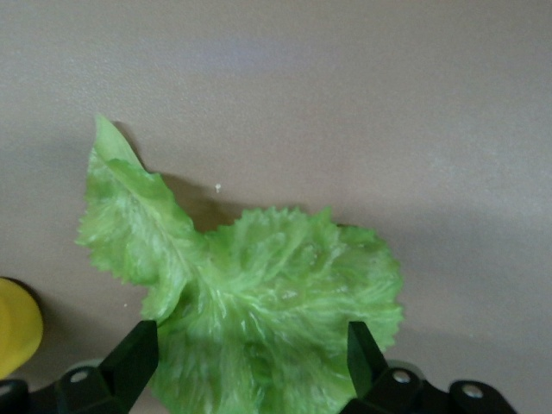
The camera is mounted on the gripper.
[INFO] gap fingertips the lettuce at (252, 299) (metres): 0.026
